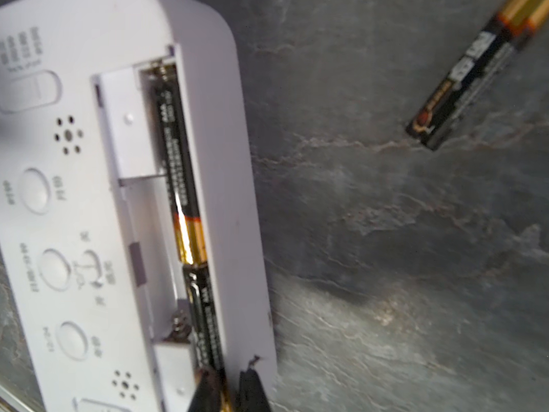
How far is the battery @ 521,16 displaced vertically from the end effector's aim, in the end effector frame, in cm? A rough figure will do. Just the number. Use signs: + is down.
-9
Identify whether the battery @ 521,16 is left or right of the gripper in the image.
right
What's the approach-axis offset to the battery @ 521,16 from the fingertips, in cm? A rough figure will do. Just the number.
3
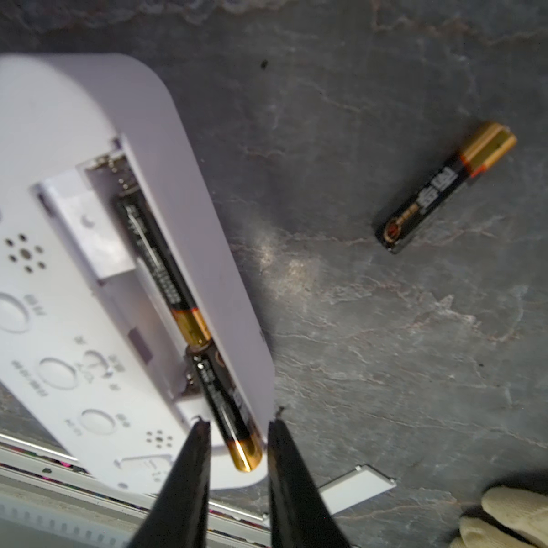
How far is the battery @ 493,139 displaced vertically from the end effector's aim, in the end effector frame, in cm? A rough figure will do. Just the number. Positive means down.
-8
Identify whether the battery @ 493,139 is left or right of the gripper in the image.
right
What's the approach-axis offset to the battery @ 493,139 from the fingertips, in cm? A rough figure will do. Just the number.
3
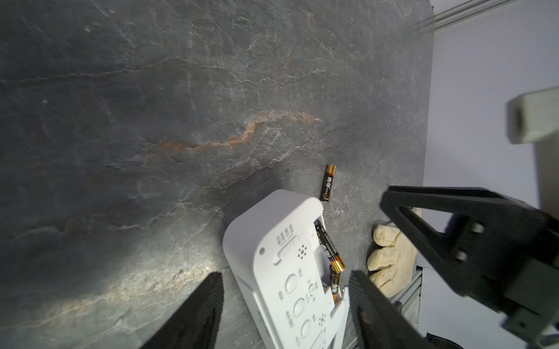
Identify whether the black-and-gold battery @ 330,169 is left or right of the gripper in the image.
right
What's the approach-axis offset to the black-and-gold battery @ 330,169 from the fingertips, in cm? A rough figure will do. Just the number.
15
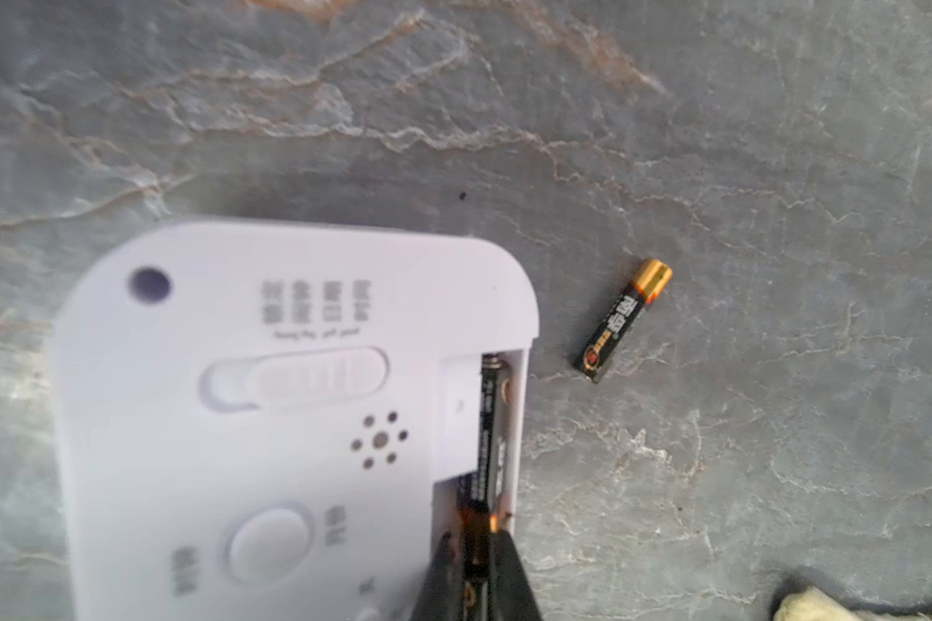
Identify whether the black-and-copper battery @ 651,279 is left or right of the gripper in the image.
right
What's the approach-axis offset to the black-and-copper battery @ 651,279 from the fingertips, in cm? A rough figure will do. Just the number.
7
